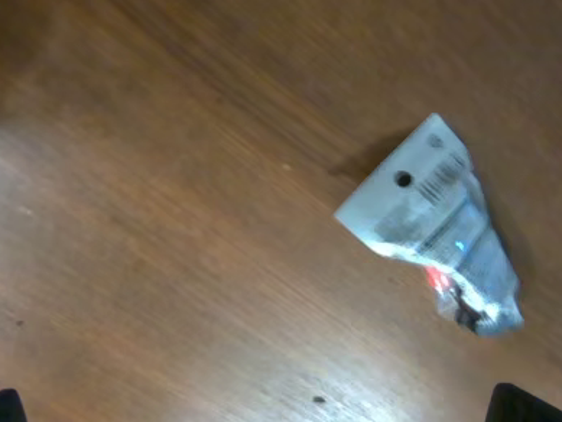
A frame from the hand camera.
How far do I shift left or right to line up with the silver packet located at x=435, y=226? Tell me briefly.
Approximately 3.7 inches to the right.
After a 3.1 inches push forward along its pointing axis, is the end effector still shy of the silver packet located at x=435, y=226? Answer yes or no.
Yes
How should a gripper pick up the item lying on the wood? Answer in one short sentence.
Grip it gently around its narrower, bulkier end so that the thin wrapping doesn't tear.
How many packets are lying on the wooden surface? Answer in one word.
One
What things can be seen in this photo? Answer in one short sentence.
A crumpled silvery packet lies on a brown wooden surface, with dark gripper tips at the bottom corners.
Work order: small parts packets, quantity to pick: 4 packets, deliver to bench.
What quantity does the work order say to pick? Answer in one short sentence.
The work order says to pick 4 packets.
